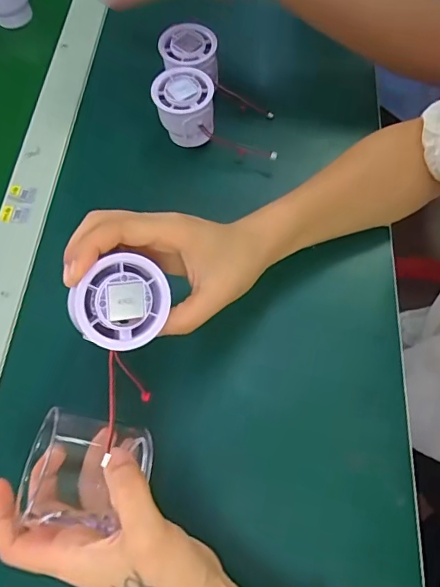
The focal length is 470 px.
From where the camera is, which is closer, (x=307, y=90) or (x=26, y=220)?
(x=26, y=220)

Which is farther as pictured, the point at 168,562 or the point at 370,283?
the point at 370,283

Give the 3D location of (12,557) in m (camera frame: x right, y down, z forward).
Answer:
(-0.106, 0.134, 0.276)

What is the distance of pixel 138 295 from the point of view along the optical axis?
0.900ft

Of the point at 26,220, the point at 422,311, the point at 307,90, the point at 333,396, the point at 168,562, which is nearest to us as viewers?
the point at 168,562

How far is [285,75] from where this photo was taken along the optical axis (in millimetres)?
493

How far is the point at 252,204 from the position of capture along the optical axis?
0.437 meters

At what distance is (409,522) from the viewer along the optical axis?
0.324 m

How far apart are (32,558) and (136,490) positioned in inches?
2.68

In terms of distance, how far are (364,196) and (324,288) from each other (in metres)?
0.086

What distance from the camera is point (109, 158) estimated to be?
0.440 m

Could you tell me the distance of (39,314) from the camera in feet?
1.328

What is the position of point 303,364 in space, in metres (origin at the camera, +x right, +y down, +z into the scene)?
(0.067, 0.054, 0.378)

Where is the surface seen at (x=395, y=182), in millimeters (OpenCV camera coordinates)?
(134, -85, 343)

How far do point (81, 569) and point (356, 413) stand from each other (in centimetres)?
20.0

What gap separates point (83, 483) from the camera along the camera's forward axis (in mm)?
313

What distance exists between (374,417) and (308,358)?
64 millimetres

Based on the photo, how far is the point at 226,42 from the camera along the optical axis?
0.471 m

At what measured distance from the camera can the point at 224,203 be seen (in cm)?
44.3

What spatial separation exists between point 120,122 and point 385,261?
0.276 metres

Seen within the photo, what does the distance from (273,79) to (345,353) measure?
31.7cm

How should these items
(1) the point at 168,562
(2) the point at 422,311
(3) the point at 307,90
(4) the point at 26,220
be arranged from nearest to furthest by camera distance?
(1) the point at 168,562 → (4) the point at 26,220 → (3) the point at 307,90 → (2) the point at 422,311

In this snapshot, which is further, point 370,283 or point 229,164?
point 229,164
